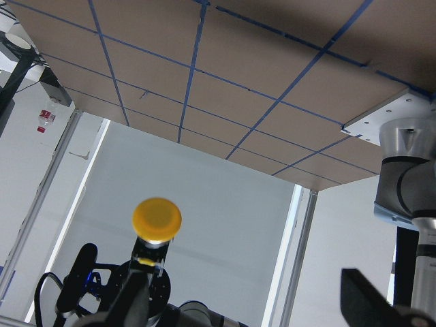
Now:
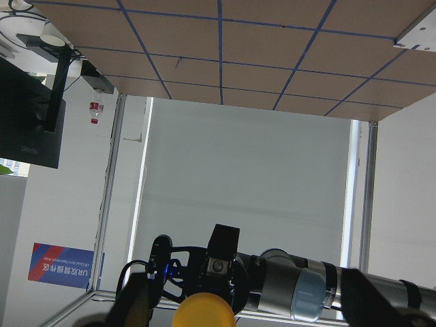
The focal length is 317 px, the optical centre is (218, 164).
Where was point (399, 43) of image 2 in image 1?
[346, 129]
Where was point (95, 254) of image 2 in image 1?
[4, 271]
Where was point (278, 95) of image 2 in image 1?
[233, 147]
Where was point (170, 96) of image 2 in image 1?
[128, 123]
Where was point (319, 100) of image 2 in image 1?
[269, 160]
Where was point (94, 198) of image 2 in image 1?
[19, 208]
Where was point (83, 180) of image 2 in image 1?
[12, 186]
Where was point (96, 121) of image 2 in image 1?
[43, 130]
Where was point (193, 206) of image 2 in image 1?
[126, 237]
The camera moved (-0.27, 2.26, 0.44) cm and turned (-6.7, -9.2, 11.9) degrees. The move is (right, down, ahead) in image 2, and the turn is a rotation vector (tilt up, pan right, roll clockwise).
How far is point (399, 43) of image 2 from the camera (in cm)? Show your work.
In image 1: (346, 129)
Lens distortion: small
Without the rotation = (346, 129) rotated by (6.7, 9.2, -11.9) degrees = (398, 52)
Disparity in y = 52 - 43 = 9 px, too small to triangulate
Depth by eye ≈ 76.3 cm
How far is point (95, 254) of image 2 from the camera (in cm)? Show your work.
In image 1: (4, 271)
Lens distortion: small
Without the rotation = (4, 271) rotated by (6.7, 9.2, -11.9) degrees = (96, 256)
Disparity in y = 256 - 254 = 2 px, too small to triangulate
Depth by eye ≈ 143.4 cm
